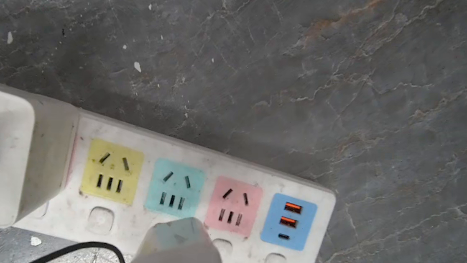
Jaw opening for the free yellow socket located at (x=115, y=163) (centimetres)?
3.4 cm.
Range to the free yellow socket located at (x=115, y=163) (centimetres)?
18.0 cm.
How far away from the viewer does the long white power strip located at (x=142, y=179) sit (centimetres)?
18.3 cm.
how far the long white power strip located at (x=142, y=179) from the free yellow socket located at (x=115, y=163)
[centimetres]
2.0 cm.
